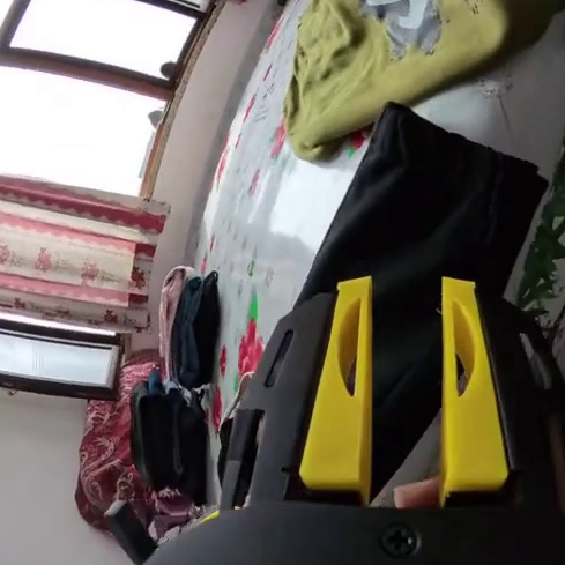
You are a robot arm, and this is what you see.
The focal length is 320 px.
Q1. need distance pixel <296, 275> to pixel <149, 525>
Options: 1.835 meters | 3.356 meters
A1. 1.835 meters

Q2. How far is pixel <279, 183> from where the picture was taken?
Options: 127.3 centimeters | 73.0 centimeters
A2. 73.0 centimeters

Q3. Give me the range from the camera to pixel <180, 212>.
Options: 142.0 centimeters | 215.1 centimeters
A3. 215.1 centimeters

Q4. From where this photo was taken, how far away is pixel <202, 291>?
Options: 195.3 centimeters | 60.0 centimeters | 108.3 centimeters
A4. 108.3 centimeters

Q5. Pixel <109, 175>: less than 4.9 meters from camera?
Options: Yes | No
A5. Yes

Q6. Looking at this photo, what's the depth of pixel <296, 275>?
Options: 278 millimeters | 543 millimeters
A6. 543 millimeters

